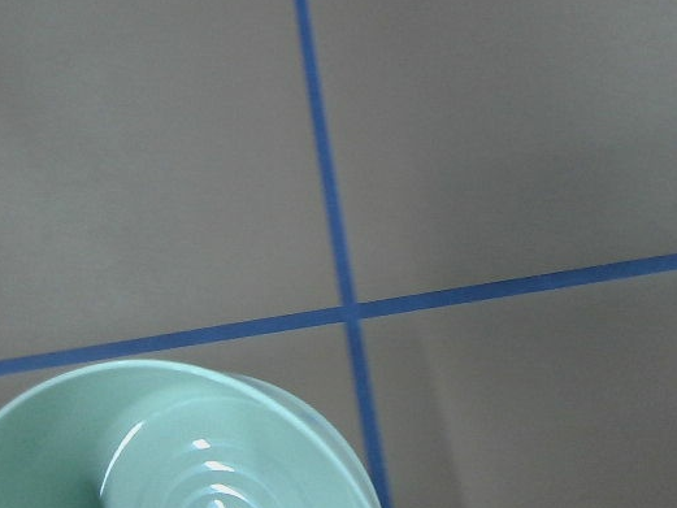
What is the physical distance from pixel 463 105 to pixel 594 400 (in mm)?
200

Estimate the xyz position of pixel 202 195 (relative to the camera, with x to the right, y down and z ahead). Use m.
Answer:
(-0.092, -0.039, 0.409)

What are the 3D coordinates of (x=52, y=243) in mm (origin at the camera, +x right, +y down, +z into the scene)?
(-196, -7, 417)

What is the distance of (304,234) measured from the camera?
388mm

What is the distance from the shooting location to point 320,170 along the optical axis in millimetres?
400

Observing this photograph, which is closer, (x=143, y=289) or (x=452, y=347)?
(x=452, y=347)

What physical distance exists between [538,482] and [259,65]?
32.5cm

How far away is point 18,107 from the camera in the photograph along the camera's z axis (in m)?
0.459

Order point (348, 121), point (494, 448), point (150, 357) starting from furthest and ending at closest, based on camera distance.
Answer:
1. point (348, 121)
2. point (150, 357)
3. point (494, 448)

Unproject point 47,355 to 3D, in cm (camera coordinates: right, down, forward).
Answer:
(-18.8, 6.5, 39.3)

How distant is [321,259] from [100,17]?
27.1 cm

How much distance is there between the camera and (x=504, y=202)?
0.372m

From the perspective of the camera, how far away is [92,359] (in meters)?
0.387

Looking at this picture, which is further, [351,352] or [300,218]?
[300,218]

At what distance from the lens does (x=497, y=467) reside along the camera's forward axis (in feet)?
1.072

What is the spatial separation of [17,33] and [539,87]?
15.88 inches

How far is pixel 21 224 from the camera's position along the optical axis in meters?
0.427

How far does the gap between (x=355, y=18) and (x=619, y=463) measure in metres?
0.331

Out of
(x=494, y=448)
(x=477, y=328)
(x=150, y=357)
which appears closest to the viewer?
(x=494, y=448)

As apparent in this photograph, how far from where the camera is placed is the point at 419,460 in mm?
335

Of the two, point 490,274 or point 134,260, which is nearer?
point 490,274

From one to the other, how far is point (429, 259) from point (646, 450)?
0.156 meters

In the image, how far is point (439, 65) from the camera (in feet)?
1.344
